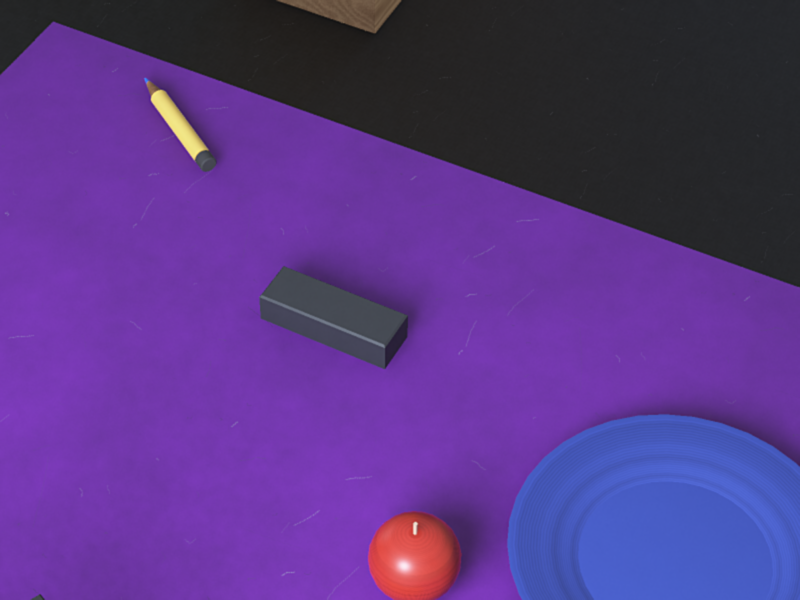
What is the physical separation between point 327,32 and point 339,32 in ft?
0.058

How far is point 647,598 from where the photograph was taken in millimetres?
1249

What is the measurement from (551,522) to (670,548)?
0.267 feet

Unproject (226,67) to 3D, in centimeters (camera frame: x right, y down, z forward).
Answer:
(-25.2, -33.8, 276.4)

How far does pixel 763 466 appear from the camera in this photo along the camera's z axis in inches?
51.56

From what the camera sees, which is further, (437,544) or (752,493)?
(752,493)

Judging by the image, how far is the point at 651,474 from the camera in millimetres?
1315

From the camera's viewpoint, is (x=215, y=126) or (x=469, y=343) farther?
(x=215, y=126)

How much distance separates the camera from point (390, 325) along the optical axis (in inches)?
54.21

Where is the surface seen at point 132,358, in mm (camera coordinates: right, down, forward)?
(-196, 43, 1390)

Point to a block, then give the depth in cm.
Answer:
[334, 317], 138.2 cm

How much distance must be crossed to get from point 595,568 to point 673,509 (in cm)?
7.4

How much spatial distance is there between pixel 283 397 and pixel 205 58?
1487mm

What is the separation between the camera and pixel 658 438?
1.326 metres

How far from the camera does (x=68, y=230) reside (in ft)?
4.844

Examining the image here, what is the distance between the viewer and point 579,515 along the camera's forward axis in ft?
4.234

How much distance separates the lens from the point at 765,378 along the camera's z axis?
1.381 meters

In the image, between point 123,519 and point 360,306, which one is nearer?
point 123,519
